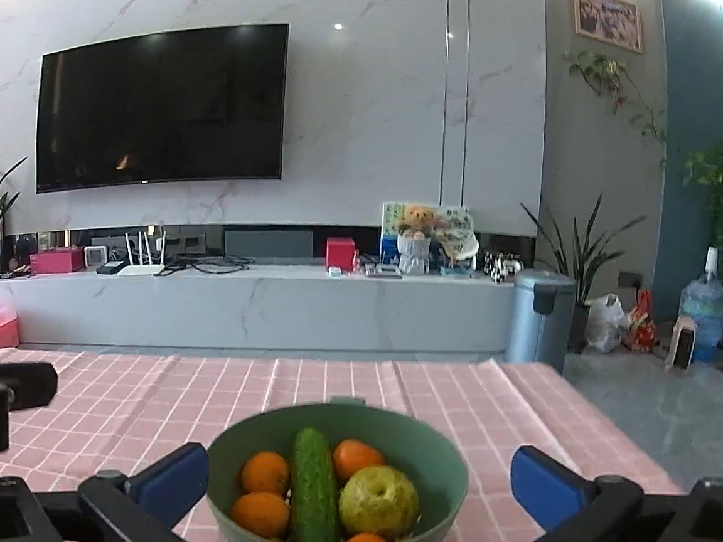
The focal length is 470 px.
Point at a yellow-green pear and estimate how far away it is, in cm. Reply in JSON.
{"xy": [379, 500], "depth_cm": 32.2}
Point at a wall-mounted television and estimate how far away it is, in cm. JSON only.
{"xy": [162, 108], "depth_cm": 172.2}
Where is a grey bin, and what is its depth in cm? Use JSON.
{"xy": [539, 318], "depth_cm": 159.8}
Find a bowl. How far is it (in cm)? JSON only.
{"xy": [432, 447], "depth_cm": 37.8}
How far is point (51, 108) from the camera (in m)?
1.645
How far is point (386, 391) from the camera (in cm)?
63.9
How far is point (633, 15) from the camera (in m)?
1.742
